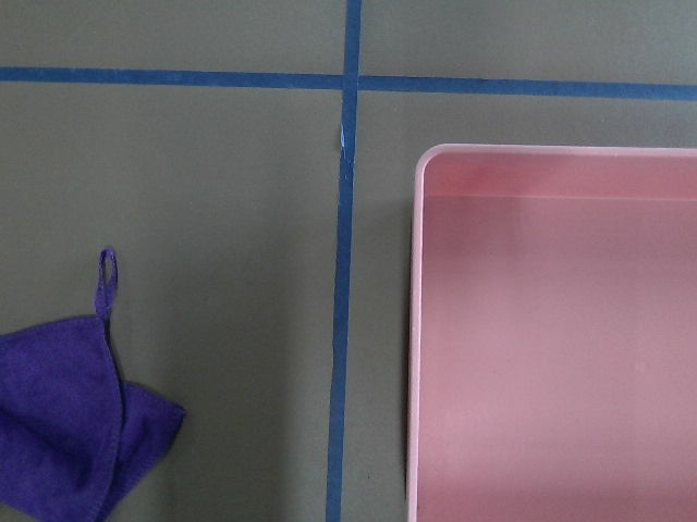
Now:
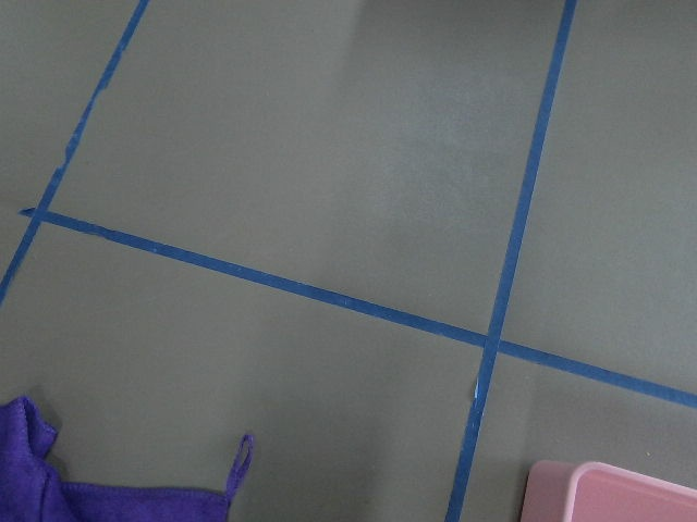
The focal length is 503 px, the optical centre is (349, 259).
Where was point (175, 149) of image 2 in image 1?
out of view
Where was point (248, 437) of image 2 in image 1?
[107, 253]
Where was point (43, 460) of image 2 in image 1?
out of view
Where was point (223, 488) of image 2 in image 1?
[93, 309]
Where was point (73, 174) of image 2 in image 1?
out of view
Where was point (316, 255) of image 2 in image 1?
[125, 31]
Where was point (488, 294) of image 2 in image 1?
[335, 26]
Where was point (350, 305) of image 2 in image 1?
[180, 80]
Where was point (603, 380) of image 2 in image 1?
[479, 91]
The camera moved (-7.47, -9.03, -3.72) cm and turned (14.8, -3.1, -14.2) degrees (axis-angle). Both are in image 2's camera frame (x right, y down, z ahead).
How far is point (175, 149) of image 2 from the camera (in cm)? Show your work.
Match in image 1: out of view, so can't triangulate
Estimated depth ≈ 45.3 cm
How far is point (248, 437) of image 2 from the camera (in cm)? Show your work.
Match in image 1: (107, 253)
Lens distortion: small
Corrected for the turn = (107, 253) rotated by (-14.8, 3.1, 14.2) degrees = (129, 326)
Parallax in x = 129 - 248 = -119 px
Pixels from centre = 129 - 349 = -220 px
Depth = (focal length * move right - pixels from centre * move ahead) / parallax = (503 * (-7.47) - (-220) * (-3.72)) / (-119) = (-3757.41 - 818.4) / (-119) = -4575.81 / (-119) = 38.5 cm
